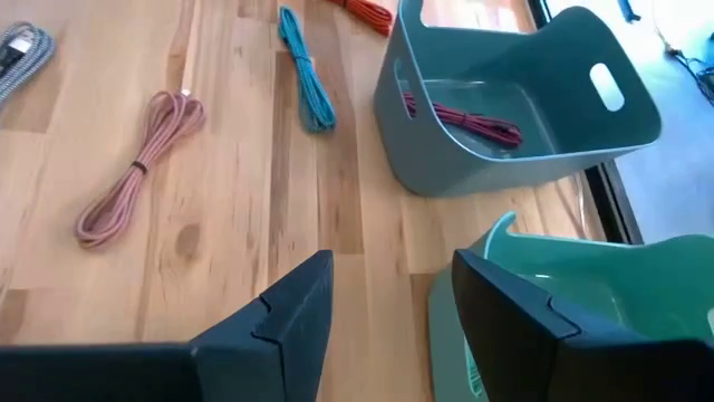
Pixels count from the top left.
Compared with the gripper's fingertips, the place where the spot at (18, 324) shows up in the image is lower.
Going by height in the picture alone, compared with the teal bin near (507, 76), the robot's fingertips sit lower.
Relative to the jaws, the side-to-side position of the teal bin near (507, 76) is 7.0 inches right.
